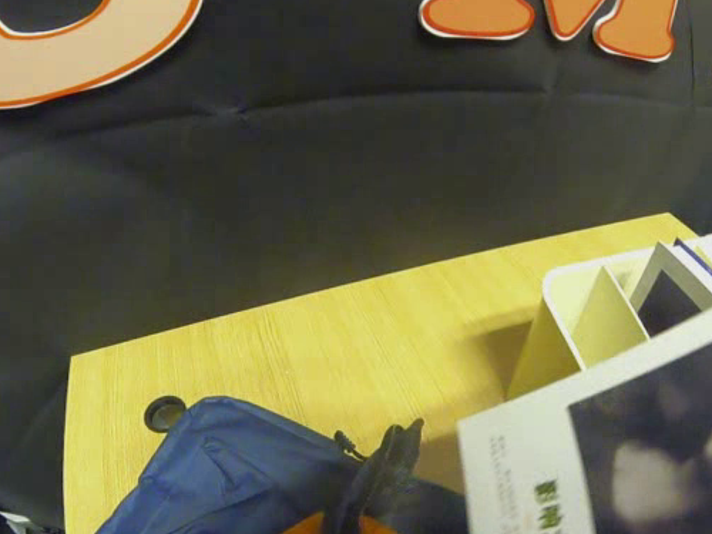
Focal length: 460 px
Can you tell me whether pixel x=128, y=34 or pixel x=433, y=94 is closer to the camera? Going with pixel x=128, y=34.
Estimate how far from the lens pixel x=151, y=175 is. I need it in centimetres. Maybe 39.6 centimetres.
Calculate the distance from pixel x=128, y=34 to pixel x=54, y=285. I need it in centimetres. Around 32.7 centimetres, point to point.
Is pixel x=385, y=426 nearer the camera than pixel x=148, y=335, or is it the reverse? The nearer one is pixel x=385, y=426.
